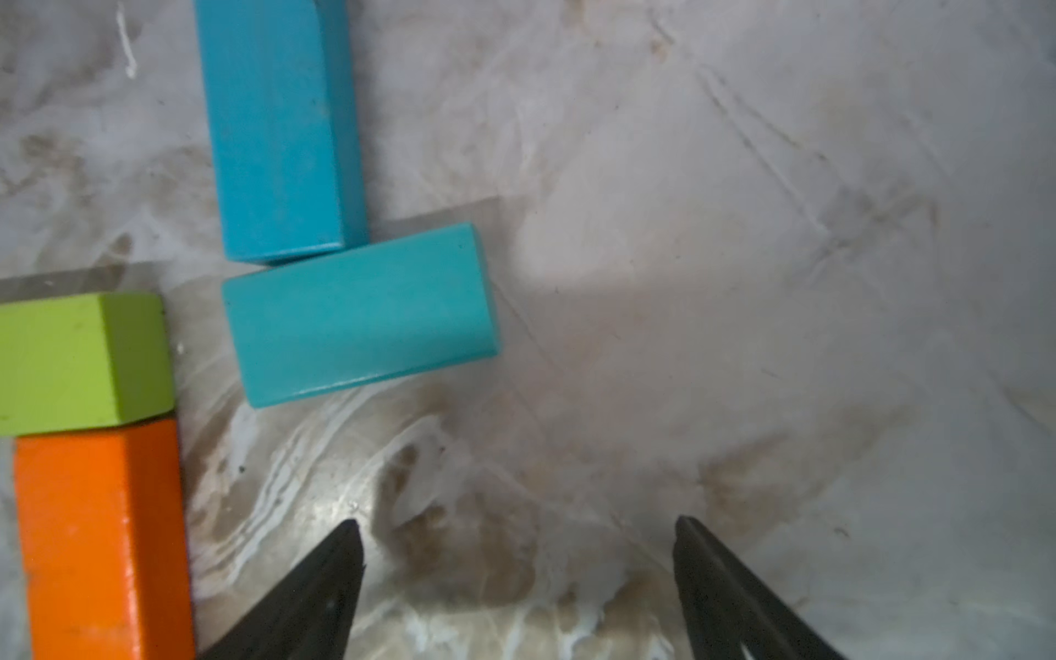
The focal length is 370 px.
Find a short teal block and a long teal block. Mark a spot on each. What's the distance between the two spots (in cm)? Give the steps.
Short teal block: at (353, 315), depth ≈ 8.5 cm
Long teal block: at (280, 124), depth ≈ 8.3 cm
Offset across the image ≈ 4.3 cm
Depth offset = 8.5 - 8.3 = 0.2 cm
Straight-line distance = √(offset across the image² + depth offset²) = √(4.3² + 0.2²) = 4.3 cm
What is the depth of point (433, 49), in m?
0.094
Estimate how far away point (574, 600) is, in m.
0.101
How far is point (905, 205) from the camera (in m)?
0.092
